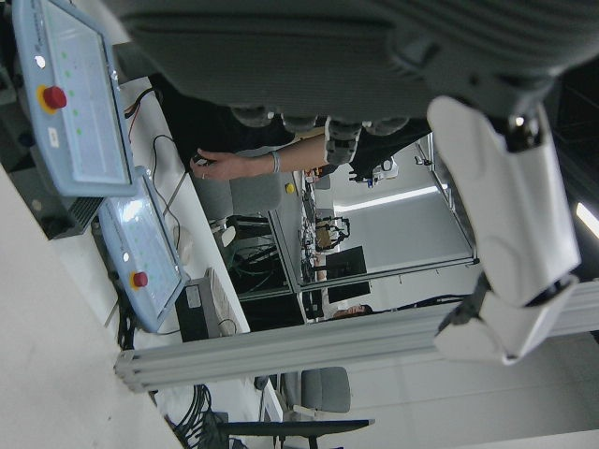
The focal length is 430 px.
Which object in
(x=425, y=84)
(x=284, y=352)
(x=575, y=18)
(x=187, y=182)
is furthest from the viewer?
(x=187, y=182)

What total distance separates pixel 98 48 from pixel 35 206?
0.975 feet

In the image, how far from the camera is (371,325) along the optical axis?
59.7 centimetres

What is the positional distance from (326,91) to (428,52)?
2.4 cm

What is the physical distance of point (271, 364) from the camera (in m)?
0.61

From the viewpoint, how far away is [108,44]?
0.76 metres

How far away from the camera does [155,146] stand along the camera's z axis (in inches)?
42.25

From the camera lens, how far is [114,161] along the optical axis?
71.3 centimetres

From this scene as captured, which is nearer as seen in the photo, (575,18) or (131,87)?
(575,18)

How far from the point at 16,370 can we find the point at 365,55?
20.75 inches

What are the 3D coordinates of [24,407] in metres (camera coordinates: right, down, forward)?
(-0.299, 0.200, 0.466)

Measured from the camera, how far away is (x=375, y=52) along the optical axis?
0.09m

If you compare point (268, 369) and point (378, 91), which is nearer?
point (378, 91)

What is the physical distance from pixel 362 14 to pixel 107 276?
80.8 centimetres

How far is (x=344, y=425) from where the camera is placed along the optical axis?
891mm

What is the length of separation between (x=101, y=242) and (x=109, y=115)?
0.23m

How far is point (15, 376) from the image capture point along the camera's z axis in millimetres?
461

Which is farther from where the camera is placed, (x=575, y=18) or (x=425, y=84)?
(x=425, y=84)

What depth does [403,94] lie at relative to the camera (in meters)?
0.10

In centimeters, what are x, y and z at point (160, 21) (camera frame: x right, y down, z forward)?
(-2.9, -4.2, 9.0)

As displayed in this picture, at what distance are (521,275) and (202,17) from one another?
0.20 metres

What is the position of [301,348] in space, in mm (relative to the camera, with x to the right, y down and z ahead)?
(1, 175, 601)

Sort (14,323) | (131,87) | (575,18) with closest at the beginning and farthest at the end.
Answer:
(575,18)
(14,323)
(131,87)
